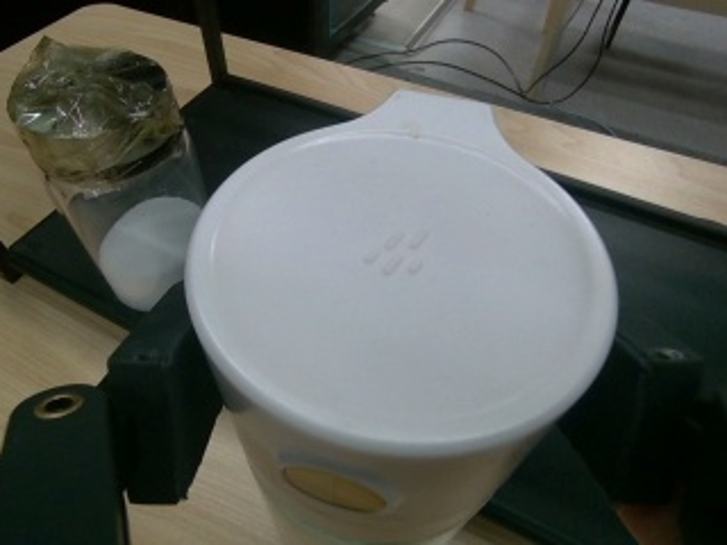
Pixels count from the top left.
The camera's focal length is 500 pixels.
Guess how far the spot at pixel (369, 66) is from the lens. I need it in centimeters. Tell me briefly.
In this image, the depth of the spot at pixel (369, 66) is roughly 160.8 cm.
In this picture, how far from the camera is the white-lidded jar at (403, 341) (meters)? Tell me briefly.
From the viewpoint of this photo, the white-lidded jar at (403, 341) is 0.051 m away.
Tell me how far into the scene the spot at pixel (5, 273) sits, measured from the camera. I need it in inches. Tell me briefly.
Relative to the camera, the spot at pixel (5, 273) sits at a depth of 9.9 in.
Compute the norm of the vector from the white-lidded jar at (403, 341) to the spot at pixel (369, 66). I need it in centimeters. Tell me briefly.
Straight-line distance, the white-lidded jar at (403, 341) to the spot at pixel (369, 66): 169.7 cm.
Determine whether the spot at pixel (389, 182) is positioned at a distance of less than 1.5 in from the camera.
No
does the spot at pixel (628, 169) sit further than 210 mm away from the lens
Yes
